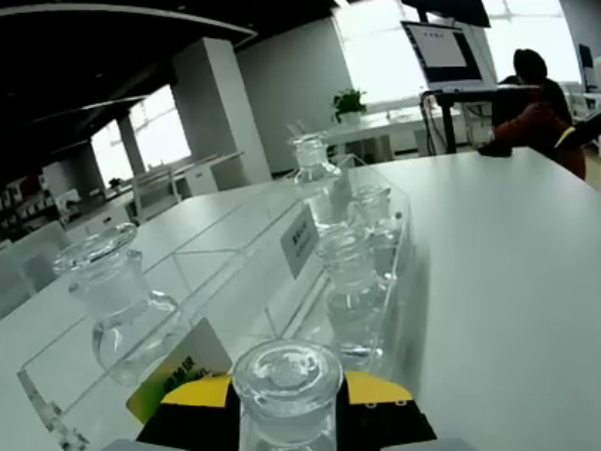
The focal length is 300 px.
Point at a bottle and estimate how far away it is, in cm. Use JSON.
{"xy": [325, 187], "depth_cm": 26.3}
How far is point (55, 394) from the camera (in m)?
0.224
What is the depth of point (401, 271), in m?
0.269
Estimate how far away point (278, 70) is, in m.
4.796
